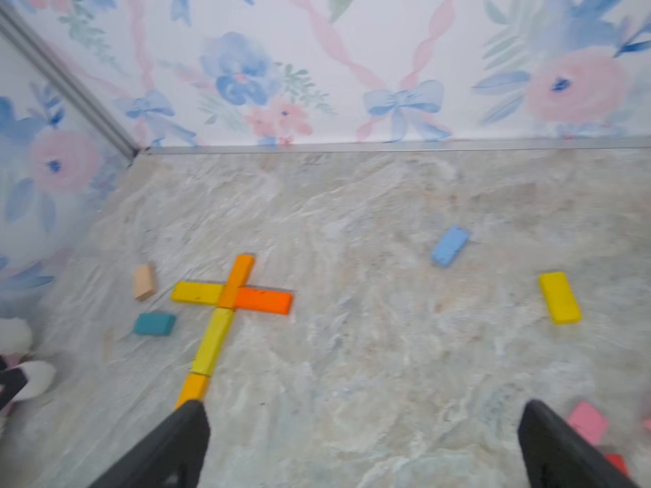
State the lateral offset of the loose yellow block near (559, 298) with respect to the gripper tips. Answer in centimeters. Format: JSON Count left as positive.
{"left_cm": -24.8}
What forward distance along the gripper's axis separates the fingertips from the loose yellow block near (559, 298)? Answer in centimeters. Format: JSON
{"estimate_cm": 29.0}
